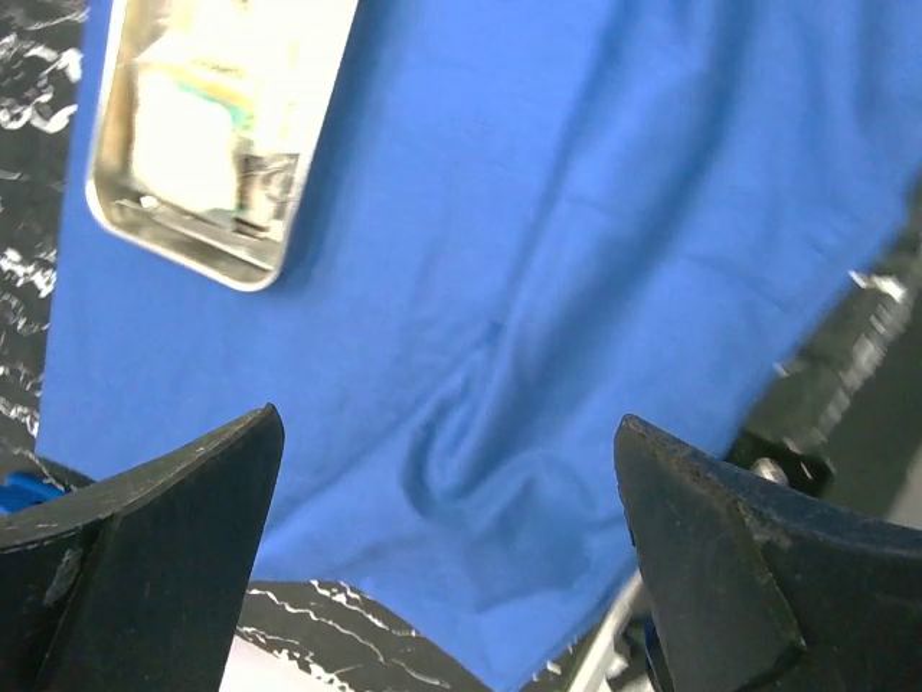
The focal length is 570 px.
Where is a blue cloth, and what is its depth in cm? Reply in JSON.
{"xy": [581, 212], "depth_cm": 35.4}
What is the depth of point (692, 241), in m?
0.345
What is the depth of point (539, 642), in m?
0.437
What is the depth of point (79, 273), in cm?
46.1
